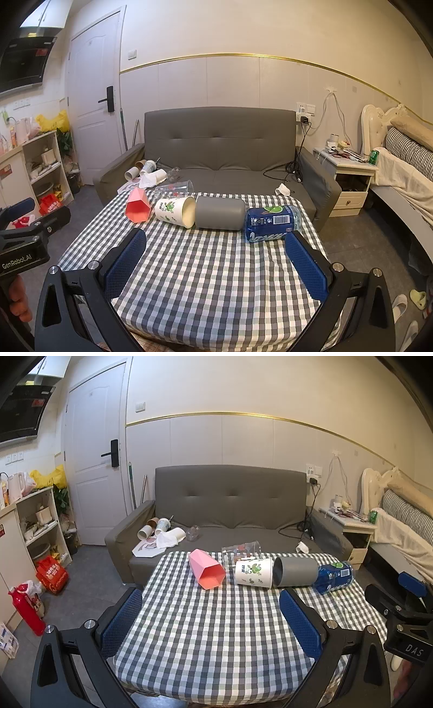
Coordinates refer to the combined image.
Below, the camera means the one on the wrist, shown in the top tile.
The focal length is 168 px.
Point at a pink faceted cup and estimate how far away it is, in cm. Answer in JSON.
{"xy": [137, 207], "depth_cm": 38.9}
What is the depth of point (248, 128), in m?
1.12
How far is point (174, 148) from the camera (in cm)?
121.8
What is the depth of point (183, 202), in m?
0.35
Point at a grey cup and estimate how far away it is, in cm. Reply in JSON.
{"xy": [220, 212], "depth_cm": 33.9}
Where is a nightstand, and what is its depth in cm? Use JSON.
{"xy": [349, 173], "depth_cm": 89.4}
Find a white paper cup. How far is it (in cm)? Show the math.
Location: (176, 211)
Endpoints: (173, 224), (175, 197)
Size in pixels = √((175 - 173)² + (224 - 197)²) = 27 px
Actual size ≈ 5.9 cm
Depth = focal length · actual size / size in pixels = 168 · 5.9 / 27 = 36.7 cm
